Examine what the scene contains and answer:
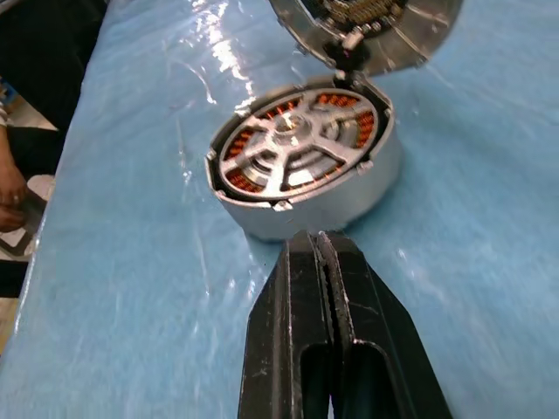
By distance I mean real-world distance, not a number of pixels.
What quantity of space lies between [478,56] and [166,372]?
0.766 feet

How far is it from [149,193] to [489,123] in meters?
0.192

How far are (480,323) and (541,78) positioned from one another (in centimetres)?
13.9

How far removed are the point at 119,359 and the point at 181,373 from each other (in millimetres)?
33

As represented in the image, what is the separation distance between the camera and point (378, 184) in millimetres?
140

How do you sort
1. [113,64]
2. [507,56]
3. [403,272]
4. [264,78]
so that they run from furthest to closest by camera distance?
[113,64] → [264,78] → [507,56] → [403,272]

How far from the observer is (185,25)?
43.5 cm

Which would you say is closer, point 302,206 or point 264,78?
point 302,206

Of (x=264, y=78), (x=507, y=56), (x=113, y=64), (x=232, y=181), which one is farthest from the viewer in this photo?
(x=113, y=64)

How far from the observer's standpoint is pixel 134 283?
0.170 meters

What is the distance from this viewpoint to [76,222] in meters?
0.225

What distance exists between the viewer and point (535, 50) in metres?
0.190

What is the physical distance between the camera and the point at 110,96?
365 millimetres

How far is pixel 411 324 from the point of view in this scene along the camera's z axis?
2.61 inches

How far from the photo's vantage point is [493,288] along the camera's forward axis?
0.114m

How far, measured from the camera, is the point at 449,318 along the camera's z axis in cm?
11.3

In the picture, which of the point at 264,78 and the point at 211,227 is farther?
the point at 264,78

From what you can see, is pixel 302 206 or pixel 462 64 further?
pixel 462 64

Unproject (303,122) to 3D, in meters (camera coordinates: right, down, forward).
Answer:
(0.011, -0.041, 0.161)

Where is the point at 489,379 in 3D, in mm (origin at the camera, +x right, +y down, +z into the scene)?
(60, 48, 99)

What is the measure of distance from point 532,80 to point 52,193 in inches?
12.71

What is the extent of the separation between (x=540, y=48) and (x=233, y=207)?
191 millimetres

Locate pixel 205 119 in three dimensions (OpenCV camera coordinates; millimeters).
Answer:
(-55, -69, 258)
